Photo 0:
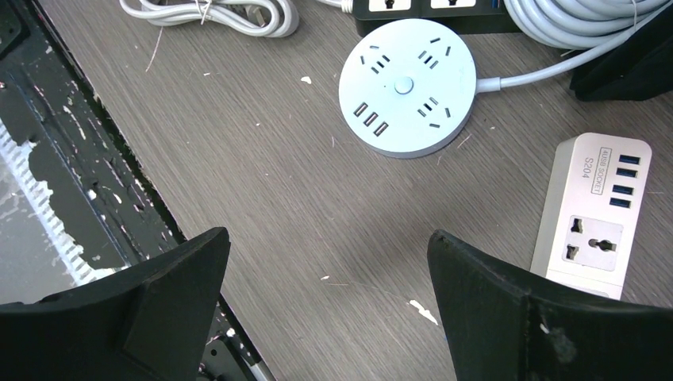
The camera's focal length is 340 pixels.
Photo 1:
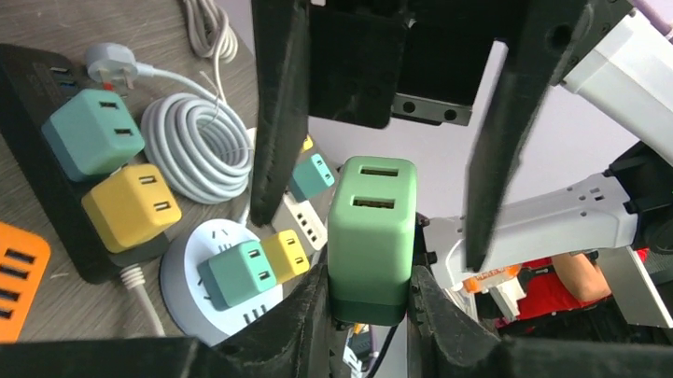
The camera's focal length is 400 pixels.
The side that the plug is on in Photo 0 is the right.
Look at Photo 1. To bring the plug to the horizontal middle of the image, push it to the right.
